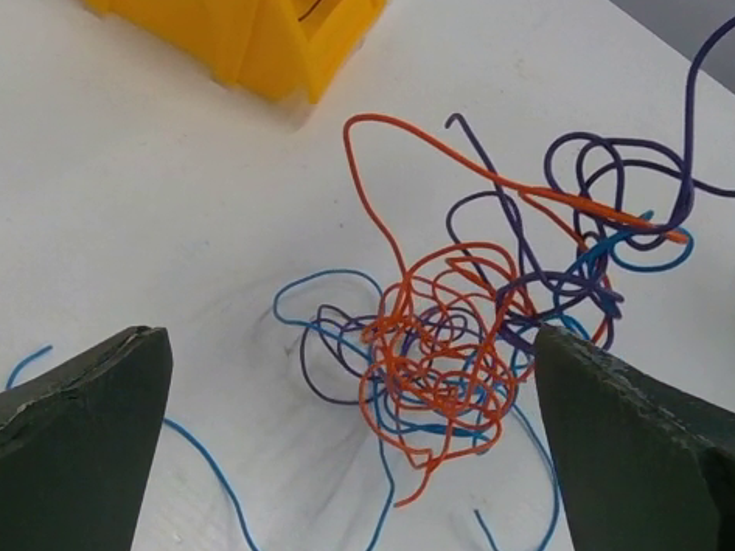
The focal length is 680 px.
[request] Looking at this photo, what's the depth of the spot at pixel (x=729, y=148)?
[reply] 57.0 cm
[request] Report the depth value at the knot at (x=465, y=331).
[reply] 36.2 cm
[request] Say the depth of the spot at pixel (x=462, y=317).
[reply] 36.9 cm
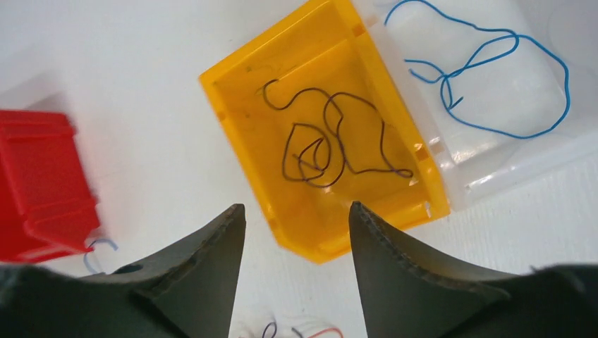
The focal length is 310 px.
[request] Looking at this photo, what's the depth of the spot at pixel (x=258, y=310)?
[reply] 32.6 cm
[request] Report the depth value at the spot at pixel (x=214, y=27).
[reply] 30.4 cm
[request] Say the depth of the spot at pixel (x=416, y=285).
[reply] 6.4 cm
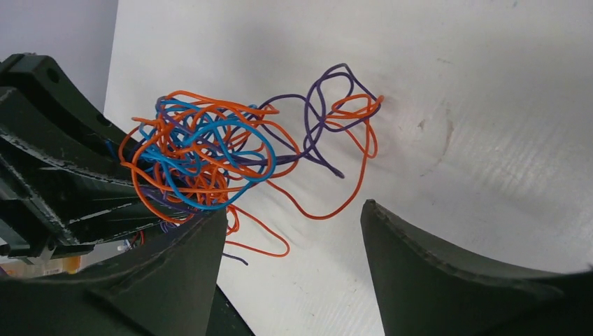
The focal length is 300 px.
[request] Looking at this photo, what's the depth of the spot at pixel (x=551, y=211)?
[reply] 13.8 cm
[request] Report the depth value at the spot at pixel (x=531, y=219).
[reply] 14.3 cm
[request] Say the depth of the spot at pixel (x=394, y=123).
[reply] 18.9 cm
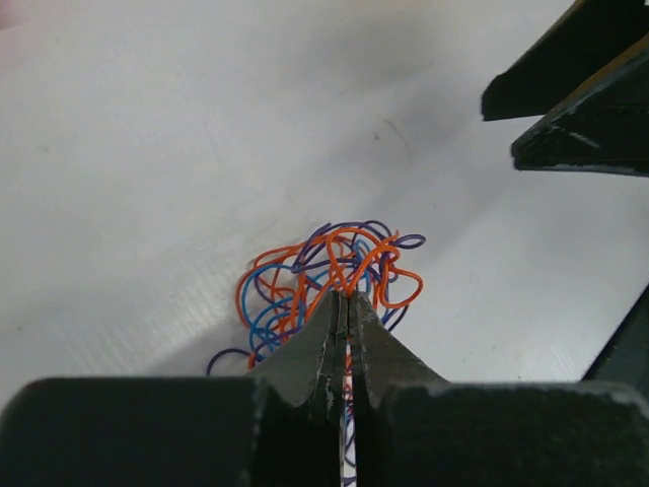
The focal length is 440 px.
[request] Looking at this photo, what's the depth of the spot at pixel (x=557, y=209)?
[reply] 35.3 cm
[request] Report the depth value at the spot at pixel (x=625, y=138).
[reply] 16.0 cm
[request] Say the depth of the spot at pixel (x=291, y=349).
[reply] 9.5 cm
